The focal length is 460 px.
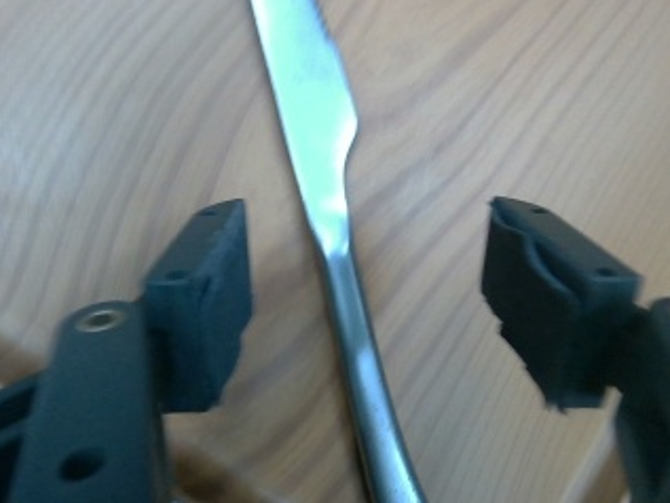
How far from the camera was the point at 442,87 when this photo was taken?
144 mm

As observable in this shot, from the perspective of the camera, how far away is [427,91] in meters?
0.143

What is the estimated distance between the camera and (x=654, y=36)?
16.3cm

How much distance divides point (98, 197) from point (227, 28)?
0.194 feet

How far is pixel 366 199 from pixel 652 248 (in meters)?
0.106

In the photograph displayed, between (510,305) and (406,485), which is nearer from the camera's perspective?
(510,305)

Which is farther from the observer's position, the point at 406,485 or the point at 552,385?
the point at 406,485

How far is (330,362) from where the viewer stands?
13.4 centimetres

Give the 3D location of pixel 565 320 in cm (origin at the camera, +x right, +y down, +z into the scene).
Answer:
(3.8, 1.1, 7.5)

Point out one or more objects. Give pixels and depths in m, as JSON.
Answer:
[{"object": "table knife", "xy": [343, 261], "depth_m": 0.135}]

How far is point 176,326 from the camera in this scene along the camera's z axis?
0.238 ft

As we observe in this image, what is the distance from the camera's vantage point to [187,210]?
0.414ft

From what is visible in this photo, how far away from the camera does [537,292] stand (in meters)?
0.081

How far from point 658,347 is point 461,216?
0.273 ft

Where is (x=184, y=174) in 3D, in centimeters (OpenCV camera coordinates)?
(-4.1, -2.1, 12.6)

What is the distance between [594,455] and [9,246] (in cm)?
18.8

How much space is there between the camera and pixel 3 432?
6.1cm
